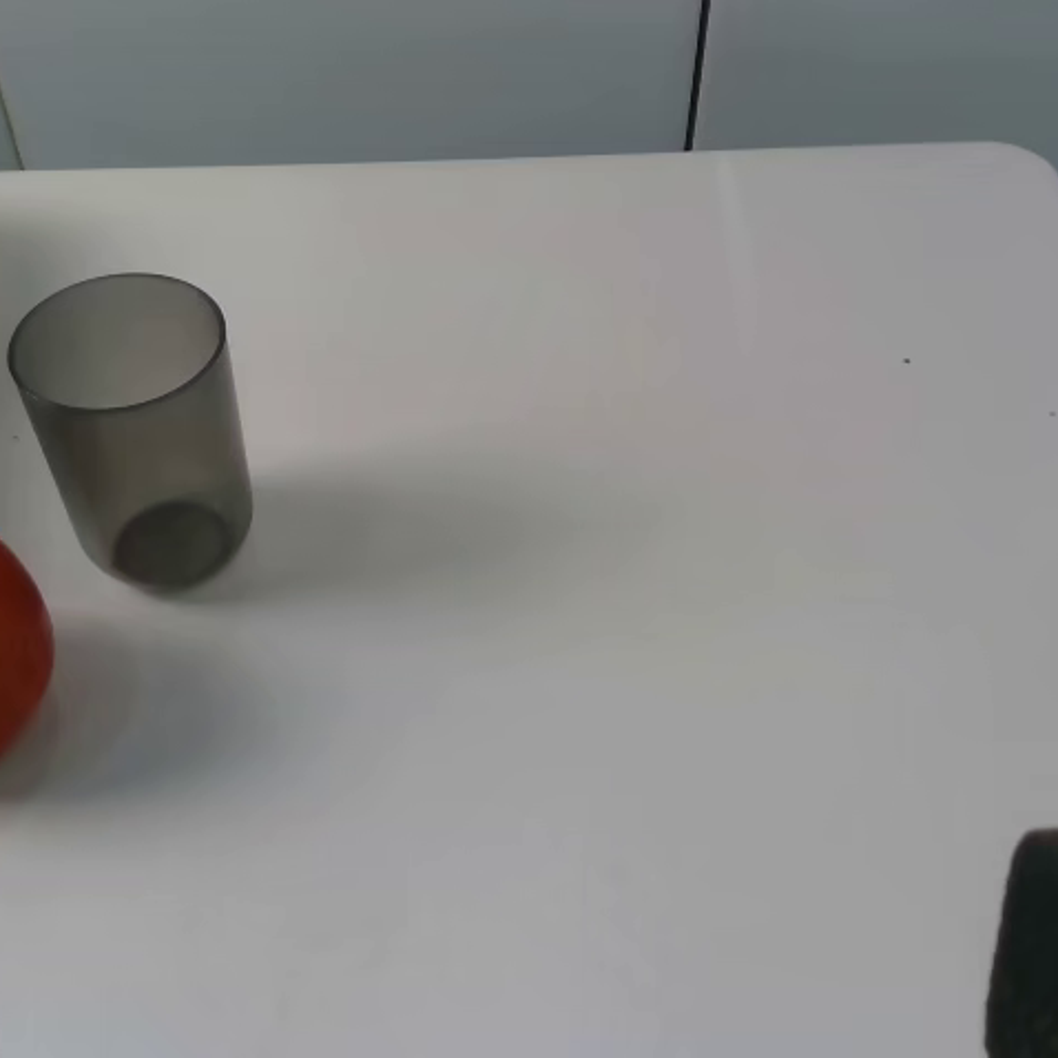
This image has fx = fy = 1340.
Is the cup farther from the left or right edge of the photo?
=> right
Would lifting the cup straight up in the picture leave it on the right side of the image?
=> no
